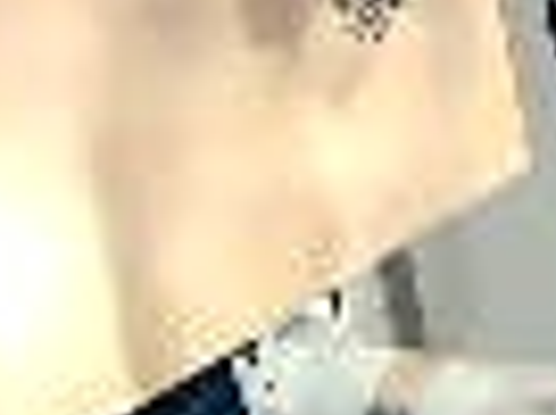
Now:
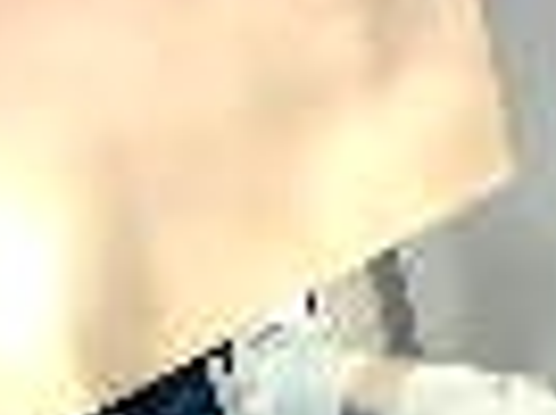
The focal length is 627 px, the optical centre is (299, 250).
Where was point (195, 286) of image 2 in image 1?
[208, 282]
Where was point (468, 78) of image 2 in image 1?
[481, 69]
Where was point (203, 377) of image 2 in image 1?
[228, 377]
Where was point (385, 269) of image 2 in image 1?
[394, 270]
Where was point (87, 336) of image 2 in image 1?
[103, 337]
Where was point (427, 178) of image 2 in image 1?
[438, 168]
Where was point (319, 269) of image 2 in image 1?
[333, 263]
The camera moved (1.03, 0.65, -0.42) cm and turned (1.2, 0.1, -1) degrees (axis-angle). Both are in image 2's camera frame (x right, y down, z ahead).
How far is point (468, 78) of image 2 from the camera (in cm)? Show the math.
In image 1: (481, 69)
Lens distortion: too large to triangulate
Depth by eye: about 68.6 cm
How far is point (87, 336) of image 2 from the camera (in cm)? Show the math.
In image 1: (103, 337)
Lens distortion: too large to triangulate
Depth by eye: about 40.5 cm
